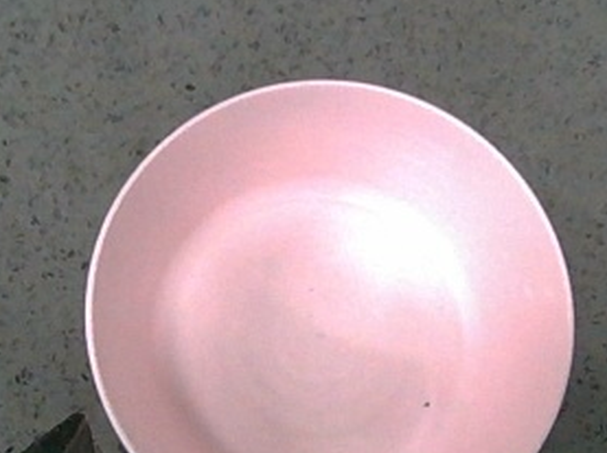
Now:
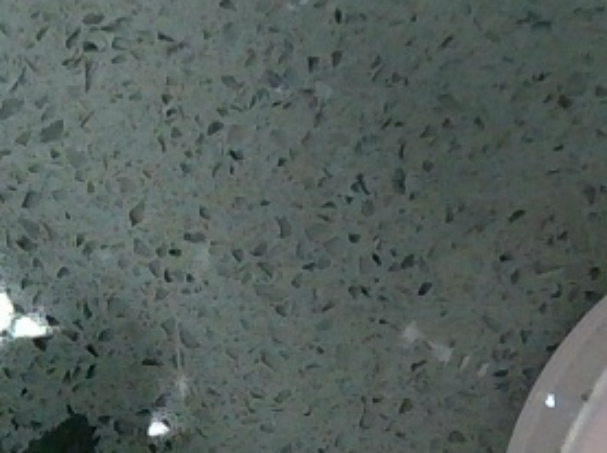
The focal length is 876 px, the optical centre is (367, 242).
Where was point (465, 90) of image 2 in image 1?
[83, 160]
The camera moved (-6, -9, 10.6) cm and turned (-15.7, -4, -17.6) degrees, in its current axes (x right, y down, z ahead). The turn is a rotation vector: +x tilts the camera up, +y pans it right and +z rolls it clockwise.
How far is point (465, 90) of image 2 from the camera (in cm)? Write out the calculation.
Same point in image 1: (83, 160)
Lens distortion: small
With the camera's turn undone = (83, 160) rotated by (15.7, 4, 17.6) degrees = (207, -168)
Shift in x = 207 - 465 = -258 px
Pixels from centre = 207 - 367 = -160 px
Depth = (focal length · move right - pixels from centre · move ahead) / shift = (876 · (-6) - (-160) · 10.6) / (-258) = (-5256 - (-1696)) / (-258) = -3560 / (-258) = 13.8 cm
